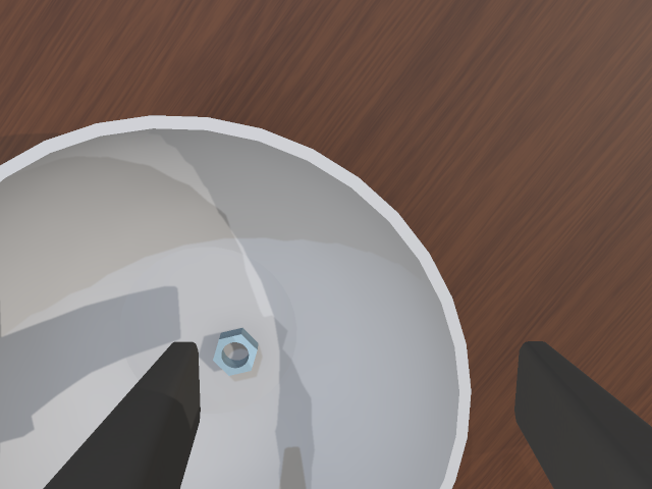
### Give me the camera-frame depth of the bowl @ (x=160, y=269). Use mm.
I'd estimate 238 millimeters.

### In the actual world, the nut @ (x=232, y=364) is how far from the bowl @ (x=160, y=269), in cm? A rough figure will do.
Somewhere around 4 centimeters.

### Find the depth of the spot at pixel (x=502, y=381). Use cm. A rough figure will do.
The camera is 26 centimeters from the spot at pixel (x=502, y=381).

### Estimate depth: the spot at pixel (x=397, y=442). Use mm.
Close to 221 millimeters.

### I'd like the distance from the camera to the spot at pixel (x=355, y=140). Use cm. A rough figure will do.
Estimated at 24 centimeters.

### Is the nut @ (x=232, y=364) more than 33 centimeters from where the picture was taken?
No

